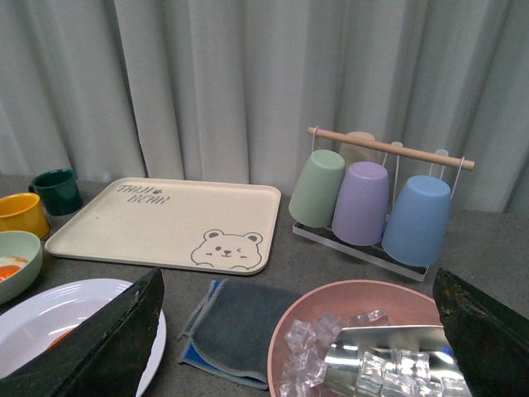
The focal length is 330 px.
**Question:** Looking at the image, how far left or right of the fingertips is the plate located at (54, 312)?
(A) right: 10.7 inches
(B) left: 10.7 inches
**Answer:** B

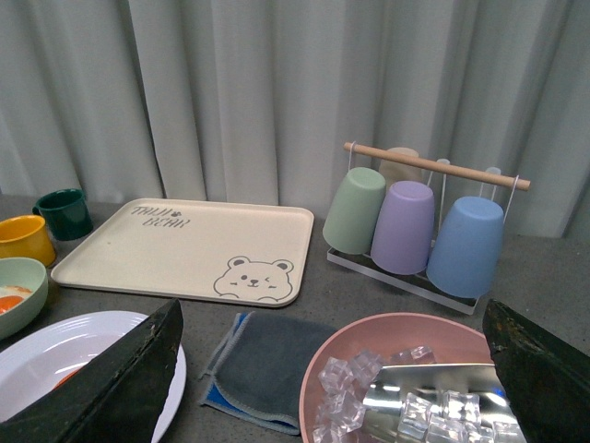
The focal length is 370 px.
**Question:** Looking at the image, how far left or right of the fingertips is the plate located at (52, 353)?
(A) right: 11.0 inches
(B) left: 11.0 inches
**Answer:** B

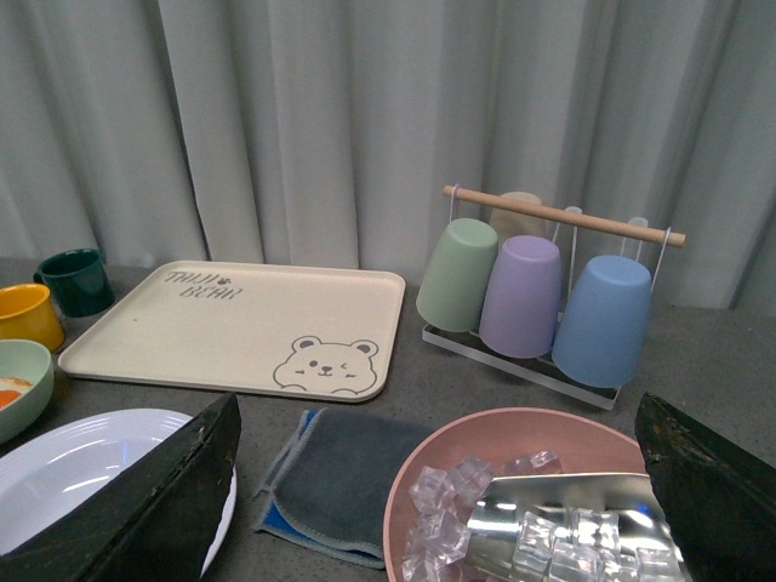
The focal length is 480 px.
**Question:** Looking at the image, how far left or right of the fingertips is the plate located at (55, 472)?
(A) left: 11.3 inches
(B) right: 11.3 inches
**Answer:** A

